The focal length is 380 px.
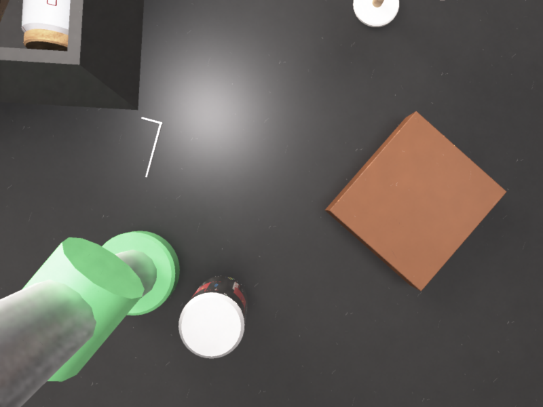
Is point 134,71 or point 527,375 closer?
point 134,71

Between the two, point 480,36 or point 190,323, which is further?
point 480,36

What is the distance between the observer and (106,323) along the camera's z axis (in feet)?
1.038

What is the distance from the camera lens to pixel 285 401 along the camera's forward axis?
53.1 cm

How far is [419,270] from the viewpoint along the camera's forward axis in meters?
0.499

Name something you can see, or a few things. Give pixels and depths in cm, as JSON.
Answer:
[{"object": "hex key", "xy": [155, 142], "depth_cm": 52.6}, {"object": "can", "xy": [214, 317], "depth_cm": 42.0}, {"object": "box", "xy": [415, 201], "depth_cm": 49.9}]

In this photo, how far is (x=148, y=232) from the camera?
51.9 cm

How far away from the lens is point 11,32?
1.710ft

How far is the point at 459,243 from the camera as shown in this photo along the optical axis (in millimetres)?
500

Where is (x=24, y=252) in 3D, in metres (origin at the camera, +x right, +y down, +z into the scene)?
(-0.344, 0.068, 0.523)

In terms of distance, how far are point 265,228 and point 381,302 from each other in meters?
0.196

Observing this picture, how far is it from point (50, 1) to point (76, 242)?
1.029 ft

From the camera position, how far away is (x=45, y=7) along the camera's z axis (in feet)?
1.479

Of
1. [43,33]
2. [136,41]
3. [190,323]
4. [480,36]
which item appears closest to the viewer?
[190,323]

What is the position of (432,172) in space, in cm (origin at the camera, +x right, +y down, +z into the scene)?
(21.3, -4.1, 50.0)

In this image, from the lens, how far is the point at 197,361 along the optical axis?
52.8cm

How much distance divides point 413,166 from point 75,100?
17.88 inches

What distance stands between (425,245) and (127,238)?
39.2 cm
